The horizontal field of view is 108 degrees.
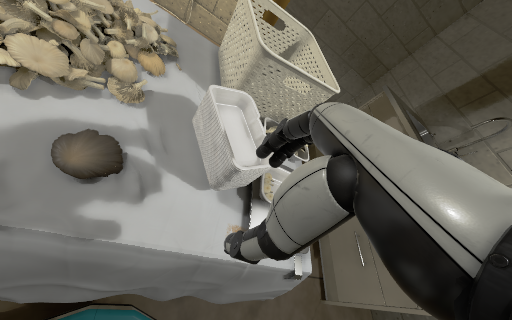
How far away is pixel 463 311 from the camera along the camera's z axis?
56 mm

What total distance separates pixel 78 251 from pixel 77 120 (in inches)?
8.07

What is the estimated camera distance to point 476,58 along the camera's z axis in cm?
152.5

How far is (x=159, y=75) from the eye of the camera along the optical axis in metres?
0.45

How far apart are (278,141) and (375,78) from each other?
2669mm

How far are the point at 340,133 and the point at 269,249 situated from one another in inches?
3.48

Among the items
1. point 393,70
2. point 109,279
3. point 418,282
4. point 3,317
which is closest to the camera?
point 418,282

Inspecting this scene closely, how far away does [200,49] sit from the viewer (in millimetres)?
587

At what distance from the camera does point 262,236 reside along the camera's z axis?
0.427ft

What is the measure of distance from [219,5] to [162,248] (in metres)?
2.21

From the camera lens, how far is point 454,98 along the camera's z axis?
1.55m

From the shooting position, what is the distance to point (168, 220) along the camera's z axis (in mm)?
315

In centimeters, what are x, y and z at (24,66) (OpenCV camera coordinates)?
(-33.6, -13.6, 27.0)

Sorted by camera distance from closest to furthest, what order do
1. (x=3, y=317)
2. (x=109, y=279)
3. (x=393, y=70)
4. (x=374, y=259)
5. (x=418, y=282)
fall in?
1. (x=418, y=282)
2. (x=109, y=279)
3. (x=3, y=317)
4. (x=374, y=259)
5. (x=393, y=70)

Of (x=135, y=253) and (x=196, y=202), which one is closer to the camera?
(x=135, y=253)

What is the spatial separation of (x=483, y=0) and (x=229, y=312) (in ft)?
10.29

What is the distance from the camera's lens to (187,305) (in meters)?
0.87

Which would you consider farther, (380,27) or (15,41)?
(380,27)

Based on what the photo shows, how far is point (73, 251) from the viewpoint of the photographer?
255 mm

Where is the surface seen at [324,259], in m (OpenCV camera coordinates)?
(0.530, 0.770, 1.440)

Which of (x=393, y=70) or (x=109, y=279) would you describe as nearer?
(x=109, y=279)

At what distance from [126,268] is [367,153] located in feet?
1.23

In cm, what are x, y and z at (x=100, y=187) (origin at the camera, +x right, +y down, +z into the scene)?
(-23.9, 4.2, 28.5)
